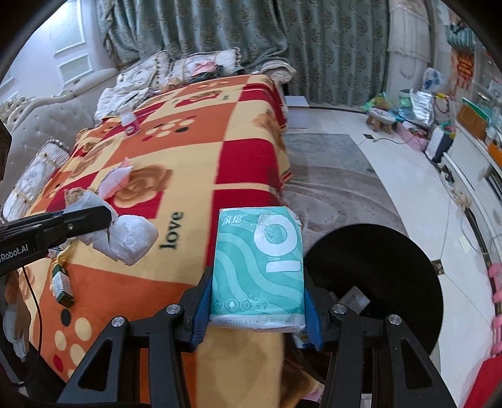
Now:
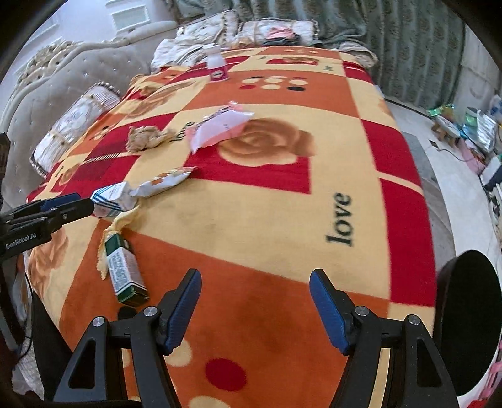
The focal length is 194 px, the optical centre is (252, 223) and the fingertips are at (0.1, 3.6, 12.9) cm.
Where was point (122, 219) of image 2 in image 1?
[61, 255]
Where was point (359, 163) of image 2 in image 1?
[202, 182]
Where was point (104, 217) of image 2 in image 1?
[54, 257]
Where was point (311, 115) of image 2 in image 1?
[180, 153]
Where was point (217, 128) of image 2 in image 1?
[111, 184]
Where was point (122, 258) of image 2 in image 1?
[59, 277]
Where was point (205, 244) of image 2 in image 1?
[99, 263]
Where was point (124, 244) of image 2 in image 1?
[61, 270]
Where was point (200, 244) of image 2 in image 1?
[97, 263]
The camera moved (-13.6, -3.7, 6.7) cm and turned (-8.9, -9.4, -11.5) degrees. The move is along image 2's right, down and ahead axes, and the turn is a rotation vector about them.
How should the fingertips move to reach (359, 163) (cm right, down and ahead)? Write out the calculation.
In image 1: (202, 182)
Lens distortion: too large to triangulate
Estimated depth ≈ 19.2 cm
Right of the camera ≈ 12.3 cm
Down from the camera ≈ -6.9 cm
Offset = (right, down, depth) - fingertips = (12.3, -6.9, 19.2) - (0.1, 3.6, 12.9) = (12.2, -10.5, 6.3) cm
Would closing now pinch that exact spot? no
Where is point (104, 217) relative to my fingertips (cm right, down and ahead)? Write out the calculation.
In image 1: (54, 257)
Lens distortion: large, but it has little effect on this depth
Without the rotation = (54, 257) rotated by (8.9, 9.4, 11.5) degrees = (110, 192)
Shift in y = 192 - 217 = -25 px
Pixels from centre = 192 - 223 = -31 px
Depth = (focal length × move down - pixels from centre × move ahead) / shift = (194 × (-3.7) - (-31) × 6.7) / (-25) = (-717.8 - (-207.7)) / (-25) = -510.1 / (-25) = 20.4 cm
Right of the camera ≈ -19.7 cm
Down from the camera ≈ -0.7 cm
Offset = (right, down, depth) - fingertips = (-19.7, -0.7, 20.4) - (0.1, 3.6, 12.9) = (-19.8, -4.3, 7.5) cm
Would closing now pinch that exact spot? no
